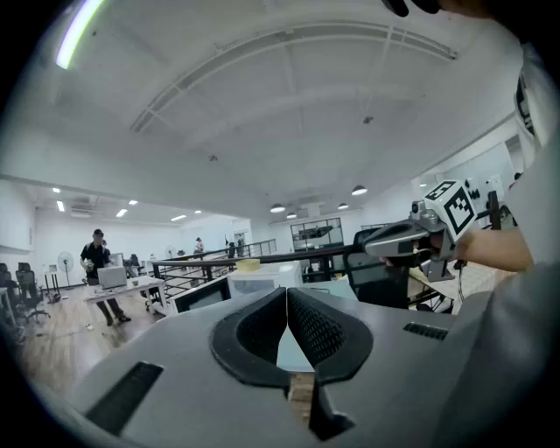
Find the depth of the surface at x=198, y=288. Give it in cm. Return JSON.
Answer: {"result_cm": 55.7}
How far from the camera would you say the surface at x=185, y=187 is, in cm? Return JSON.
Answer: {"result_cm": 273.1}
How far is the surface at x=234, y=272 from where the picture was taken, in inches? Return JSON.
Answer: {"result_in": 32.5}
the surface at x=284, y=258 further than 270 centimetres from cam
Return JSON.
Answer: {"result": false}
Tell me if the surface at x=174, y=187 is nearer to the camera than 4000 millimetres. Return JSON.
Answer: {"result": true}
